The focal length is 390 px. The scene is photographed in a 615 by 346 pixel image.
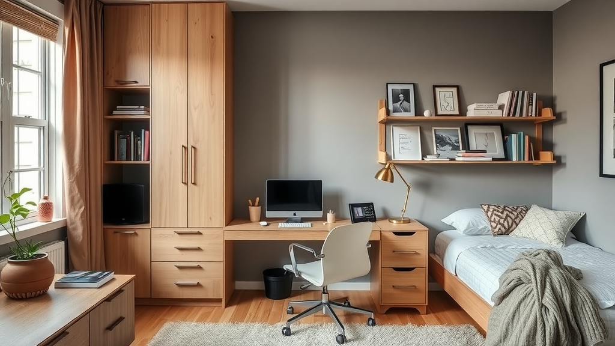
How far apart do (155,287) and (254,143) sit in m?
1.54

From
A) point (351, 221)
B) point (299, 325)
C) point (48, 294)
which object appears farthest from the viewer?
point (351, 221)

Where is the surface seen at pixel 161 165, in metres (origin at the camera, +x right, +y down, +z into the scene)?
(-1.24, -0.06, 3.32)

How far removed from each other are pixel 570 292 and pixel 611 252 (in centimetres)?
141

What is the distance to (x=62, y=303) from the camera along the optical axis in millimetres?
1902

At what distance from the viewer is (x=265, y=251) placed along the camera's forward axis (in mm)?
3773

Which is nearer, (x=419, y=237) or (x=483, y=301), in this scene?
(x=483, y=301)

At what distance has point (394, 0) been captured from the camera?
11.1ft

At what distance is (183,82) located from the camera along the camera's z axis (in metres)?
3.30

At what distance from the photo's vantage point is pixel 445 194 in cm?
373

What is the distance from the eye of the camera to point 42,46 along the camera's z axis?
2.96m

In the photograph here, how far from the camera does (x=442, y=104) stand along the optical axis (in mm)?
3664

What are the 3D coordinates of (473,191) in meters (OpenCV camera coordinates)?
(1.59, 0.17, 3.73)

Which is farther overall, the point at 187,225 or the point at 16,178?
the point at 187,225

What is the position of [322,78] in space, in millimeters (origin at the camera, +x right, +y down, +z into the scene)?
(146, -899, 3715)

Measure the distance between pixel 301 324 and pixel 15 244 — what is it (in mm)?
1991

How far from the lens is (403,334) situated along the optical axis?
2.80m

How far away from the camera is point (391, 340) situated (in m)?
2.72

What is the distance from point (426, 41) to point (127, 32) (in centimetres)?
268

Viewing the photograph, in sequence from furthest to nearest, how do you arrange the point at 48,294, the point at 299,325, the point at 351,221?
the point at 351,221, the point at 299,325, the point at 48,294

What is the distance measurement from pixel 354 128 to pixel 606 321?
2.36 m

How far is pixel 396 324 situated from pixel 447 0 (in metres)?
2.73

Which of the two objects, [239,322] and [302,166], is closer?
[239,322]
